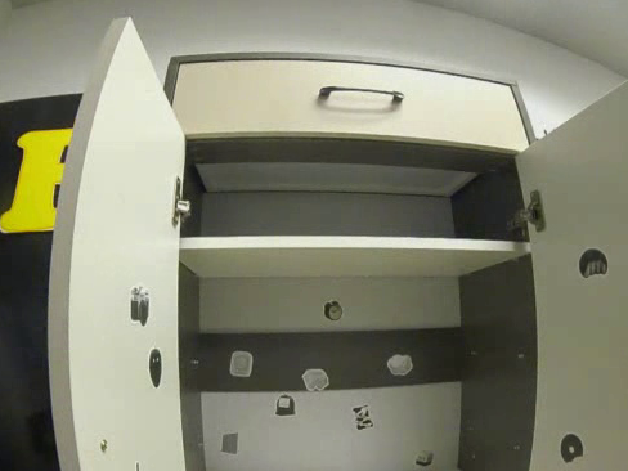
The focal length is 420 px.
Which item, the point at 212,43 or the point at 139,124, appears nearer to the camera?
the point at 139,124

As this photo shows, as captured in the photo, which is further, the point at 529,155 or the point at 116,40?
the point at 529,155

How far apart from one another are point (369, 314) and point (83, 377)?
0.587 metres

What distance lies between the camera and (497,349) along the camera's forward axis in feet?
1.933

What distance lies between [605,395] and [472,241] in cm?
27.5

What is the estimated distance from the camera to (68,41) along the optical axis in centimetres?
103.3

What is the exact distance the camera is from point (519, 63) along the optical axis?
1458 millimetres

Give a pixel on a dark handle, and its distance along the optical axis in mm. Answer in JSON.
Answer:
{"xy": [360, 93], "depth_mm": 549}

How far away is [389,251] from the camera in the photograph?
51.7 centimetres

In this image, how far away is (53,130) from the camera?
0.866 metres

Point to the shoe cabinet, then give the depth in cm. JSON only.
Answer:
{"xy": [351, 254], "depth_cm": 53.0}

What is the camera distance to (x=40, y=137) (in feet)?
2.812

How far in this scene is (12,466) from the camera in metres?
0.541

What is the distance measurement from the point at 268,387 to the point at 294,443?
131 mm

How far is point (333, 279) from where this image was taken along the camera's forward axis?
0.740 m

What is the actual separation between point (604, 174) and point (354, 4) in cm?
144.8

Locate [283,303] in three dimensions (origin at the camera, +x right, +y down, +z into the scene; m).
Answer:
(-0.054, 0.136, 0.721)

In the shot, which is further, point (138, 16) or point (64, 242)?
point (138, 16)

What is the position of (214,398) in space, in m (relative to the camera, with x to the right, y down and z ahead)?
(-0.180, 0.327, 0.667)
